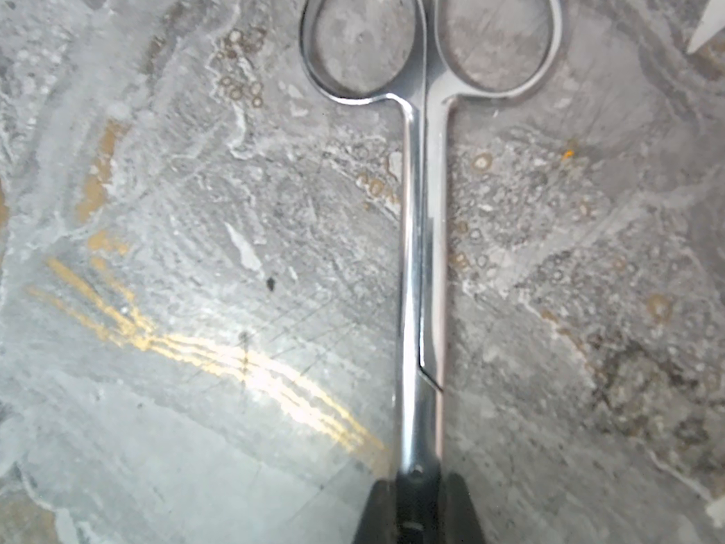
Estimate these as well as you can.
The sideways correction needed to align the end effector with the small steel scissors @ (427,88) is 0.004 m to the right.
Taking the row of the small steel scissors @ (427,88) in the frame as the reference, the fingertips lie below it.
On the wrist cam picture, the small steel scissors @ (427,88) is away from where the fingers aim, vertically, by 0.070 m up.
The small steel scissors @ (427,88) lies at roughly 0.100 m from the camera.
